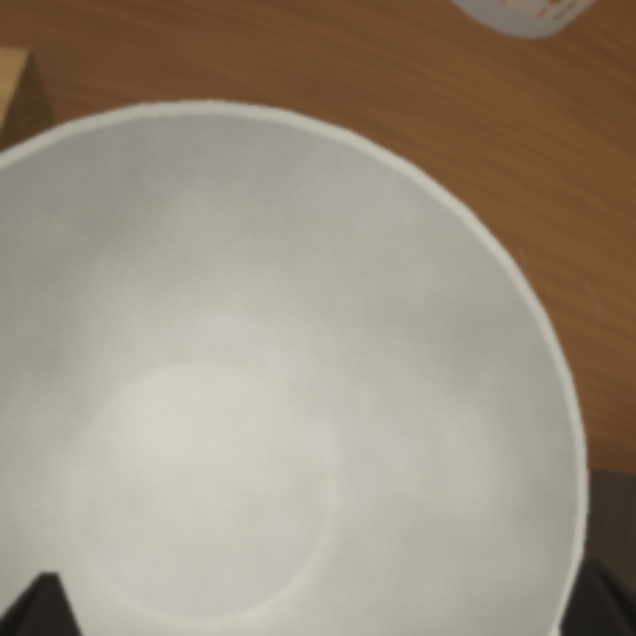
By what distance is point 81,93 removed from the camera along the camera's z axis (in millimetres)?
167

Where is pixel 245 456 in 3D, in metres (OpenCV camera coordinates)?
(-0.020, 0.038, 0.160)

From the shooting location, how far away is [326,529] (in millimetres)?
161

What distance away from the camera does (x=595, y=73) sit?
0.712 feet

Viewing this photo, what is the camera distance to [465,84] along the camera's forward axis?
19.9 centimetres

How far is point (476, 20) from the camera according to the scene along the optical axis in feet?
0.67

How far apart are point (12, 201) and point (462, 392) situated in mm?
116

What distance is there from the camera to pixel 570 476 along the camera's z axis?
5.02 inches

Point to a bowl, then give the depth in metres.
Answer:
(209,476), 0.156 metres

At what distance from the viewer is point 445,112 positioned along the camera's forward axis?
0.20 m

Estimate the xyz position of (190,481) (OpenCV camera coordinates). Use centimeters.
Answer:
(-3.5, 4.4, 15.5)

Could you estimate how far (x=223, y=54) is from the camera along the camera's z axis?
0.589 feet
